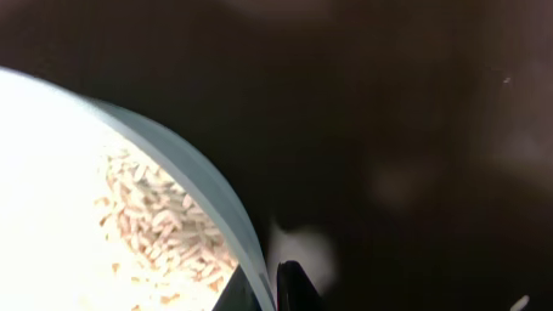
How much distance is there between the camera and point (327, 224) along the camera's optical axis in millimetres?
109

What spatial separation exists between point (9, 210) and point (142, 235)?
0.144 feet

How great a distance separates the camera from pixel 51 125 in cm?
11.0

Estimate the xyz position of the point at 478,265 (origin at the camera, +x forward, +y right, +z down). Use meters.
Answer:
(0.108, 0.055, 0.030)

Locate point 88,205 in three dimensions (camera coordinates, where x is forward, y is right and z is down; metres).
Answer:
(0.114, -0.055, 0.015)

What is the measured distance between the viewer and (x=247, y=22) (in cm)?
9.9

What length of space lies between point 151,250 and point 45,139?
0.044 metres

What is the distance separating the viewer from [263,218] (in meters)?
0.110

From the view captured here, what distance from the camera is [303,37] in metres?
0.098

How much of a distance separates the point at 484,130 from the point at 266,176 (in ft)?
0.187

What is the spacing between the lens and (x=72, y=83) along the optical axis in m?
0.105

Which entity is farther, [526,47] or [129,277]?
[129,277]

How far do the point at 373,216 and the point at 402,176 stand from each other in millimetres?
13

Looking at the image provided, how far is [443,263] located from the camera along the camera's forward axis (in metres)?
0.109

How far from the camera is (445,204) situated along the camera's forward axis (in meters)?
0.105

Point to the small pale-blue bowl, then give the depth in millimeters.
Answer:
(23, 190), 115 millimeters
